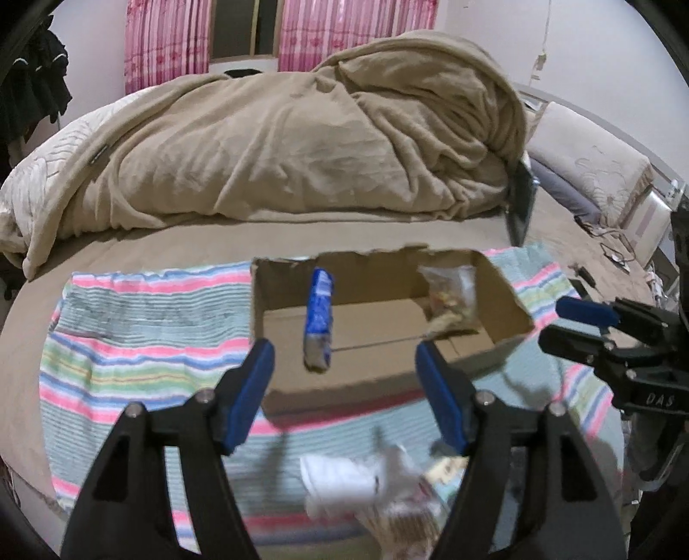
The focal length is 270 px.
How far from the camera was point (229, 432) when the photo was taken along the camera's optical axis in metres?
0.065

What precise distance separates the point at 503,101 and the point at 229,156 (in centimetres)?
54.9

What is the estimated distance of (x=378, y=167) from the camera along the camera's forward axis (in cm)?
41.4

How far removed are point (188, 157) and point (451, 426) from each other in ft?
1.450

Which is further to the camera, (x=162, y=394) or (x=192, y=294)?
(x=192, y=294)

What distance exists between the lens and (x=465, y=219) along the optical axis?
1.769ft

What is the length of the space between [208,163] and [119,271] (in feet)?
0.721

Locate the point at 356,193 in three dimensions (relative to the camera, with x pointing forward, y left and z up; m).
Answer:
(0.430, -0.023, 0.144)

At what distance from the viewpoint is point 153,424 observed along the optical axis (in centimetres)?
6.0

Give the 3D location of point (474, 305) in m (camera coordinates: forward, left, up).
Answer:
(0.246, -0.135, -0.027)

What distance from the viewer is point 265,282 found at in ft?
0.789

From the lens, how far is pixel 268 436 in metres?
0.180

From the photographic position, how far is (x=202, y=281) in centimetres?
27.1

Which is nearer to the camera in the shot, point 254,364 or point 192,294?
point 254,364

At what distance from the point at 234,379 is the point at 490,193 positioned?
0.625 m

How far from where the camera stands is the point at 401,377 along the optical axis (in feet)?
0.560

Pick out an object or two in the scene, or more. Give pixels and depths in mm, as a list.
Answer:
- blue packet (319, 319): 195 mm
- open cardboard box (510, 302): 238 mm
- striped towel (142, 345): 223 mm
- heaped beige blanket (302, 142): 376 mm

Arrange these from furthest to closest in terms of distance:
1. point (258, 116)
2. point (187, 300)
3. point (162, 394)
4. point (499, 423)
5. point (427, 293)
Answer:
point (258, 116) > point (427, 293) > point (187, 300) > point (162, 394) > point (499, 423)
